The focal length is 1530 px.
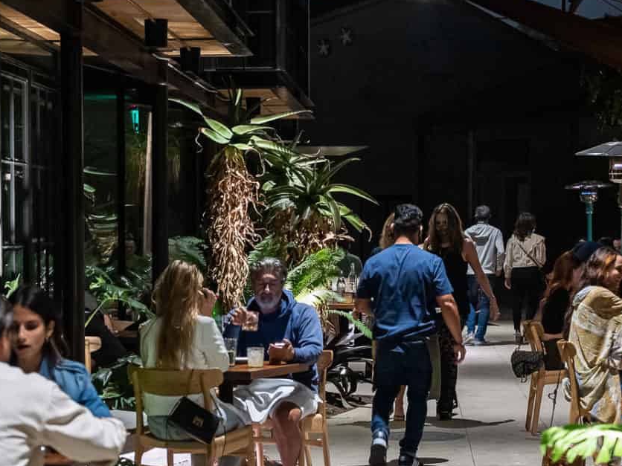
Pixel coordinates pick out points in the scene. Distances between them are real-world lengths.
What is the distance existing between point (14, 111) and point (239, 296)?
455 cm

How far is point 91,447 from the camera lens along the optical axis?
4.87 m

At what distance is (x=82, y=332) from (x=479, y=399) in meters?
5.10

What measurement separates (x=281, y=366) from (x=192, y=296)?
2.80 ft

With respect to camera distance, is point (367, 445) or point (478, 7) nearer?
point (367, 445)

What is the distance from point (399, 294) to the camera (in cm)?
971

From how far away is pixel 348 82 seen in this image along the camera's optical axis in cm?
2659

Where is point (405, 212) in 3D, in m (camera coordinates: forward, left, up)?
(10.17, -0.62, 0.13)

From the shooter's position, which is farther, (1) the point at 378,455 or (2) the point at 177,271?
(1) the point at 378,455

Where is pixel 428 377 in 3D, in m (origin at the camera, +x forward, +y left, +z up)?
(9.64, -0.73, -0.91)

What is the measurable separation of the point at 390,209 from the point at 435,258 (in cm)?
1670

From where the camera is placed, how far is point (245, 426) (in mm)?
7989

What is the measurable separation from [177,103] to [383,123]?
12766 mm

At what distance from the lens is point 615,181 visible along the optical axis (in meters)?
15.5

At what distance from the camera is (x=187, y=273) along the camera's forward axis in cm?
794

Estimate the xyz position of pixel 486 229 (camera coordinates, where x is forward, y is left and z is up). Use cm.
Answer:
(1940, -220, 4)

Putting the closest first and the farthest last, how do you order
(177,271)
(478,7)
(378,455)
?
(177,271) < (378,455) < (478,7)

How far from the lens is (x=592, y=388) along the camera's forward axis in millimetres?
10052

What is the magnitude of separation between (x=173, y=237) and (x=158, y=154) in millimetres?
1457

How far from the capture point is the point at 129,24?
10.9m

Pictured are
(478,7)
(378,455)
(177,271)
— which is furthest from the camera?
(478,7)

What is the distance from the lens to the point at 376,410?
9869 millimetres

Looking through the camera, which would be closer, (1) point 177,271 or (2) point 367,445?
(1) point 177,271
